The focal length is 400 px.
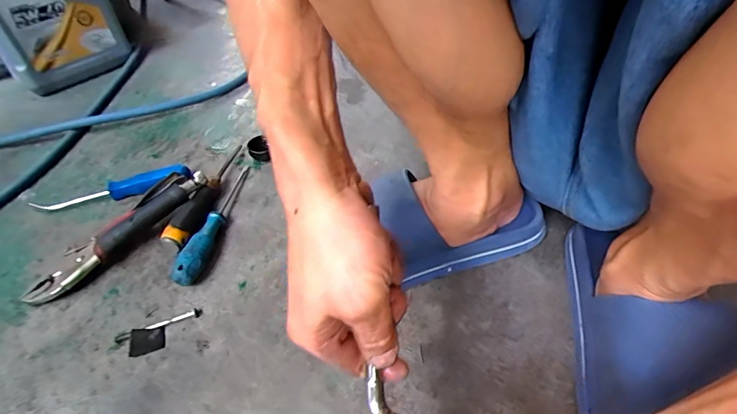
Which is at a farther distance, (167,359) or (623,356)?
(167,359)

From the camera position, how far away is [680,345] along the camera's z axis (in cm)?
28.0

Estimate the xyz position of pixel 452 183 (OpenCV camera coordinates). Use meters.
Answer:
(0.073, -0.020, 0.347)

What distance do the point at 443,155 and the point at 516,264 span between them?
0.18m

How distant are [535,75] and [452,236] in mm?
194

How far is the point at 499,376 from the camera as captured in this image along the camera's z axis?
34.5 centimetres

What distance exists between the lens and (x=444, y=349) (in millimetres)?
364

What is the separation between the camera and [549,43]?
203mm

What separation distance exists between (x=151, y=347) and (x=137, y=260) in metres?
0.12

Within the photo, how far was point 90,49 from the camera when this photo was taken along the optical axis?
0.75m

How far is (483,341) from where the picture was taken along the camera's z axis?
368mm

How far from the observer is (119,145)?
630 mm

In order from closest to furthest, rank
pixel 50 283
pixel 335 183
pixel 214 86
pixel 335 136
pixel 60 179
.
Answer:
pixel 335 183
pixel 335 136
pixel 50 283
pixel 60 179
pixel 214 86

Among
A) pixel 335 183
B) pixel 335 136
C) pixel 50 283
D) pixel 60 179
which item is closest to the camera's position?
pixel 335 183

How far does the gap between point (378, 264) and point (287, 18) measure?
176 millimetres

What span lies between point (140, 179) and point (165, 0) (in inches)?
31.60

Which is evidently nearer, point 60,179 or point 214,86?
point 60,179

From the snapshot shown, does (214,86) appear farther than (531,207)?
Yes

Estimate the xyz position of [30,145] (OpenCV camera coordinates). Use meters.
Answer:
(-0.519, -0.094, 0.623)

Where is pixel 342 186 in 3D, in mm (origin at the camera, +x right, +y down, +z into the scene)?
(-15, -12, 231)

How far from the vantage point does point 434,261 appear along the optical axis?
1.330 feet

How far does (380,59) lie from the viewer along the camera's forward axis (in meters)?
0.23

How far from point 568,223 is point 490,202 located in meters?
0.15
